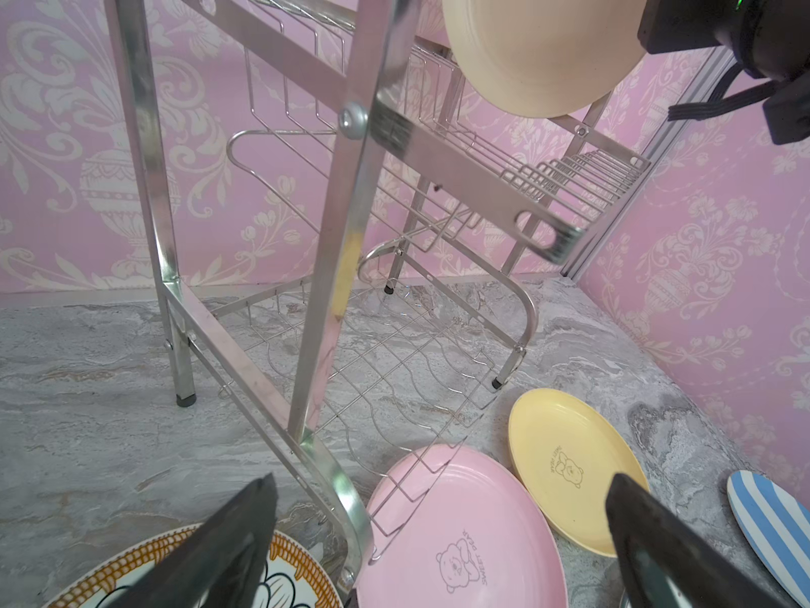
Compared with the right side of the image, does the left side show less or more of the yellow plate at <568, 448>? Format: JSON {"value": "less"}
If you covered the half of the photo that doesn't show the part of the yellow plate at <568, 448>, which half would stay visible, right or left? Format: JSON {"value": "right"}
